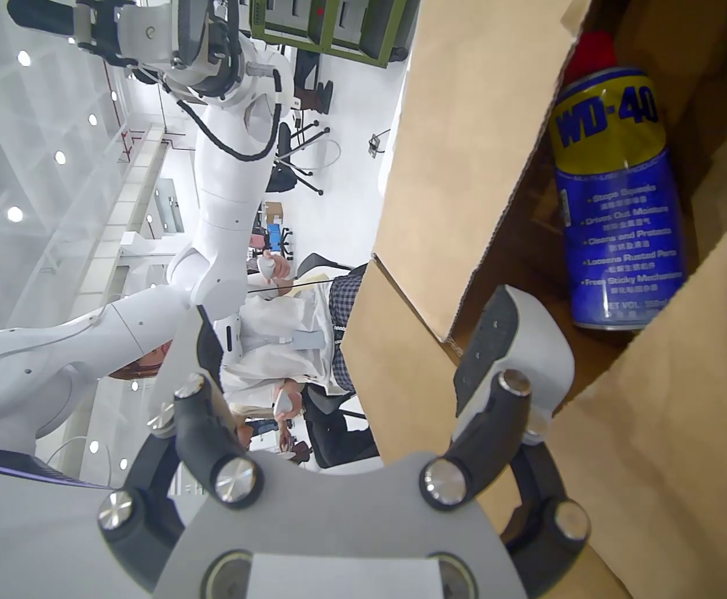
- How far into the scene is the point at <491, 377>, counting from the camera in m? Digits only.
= 0.078
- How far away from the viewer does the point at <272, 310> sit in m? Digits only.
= 0.941
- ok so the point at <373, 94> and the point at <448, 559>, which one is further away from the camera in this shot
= point at <373, 94>
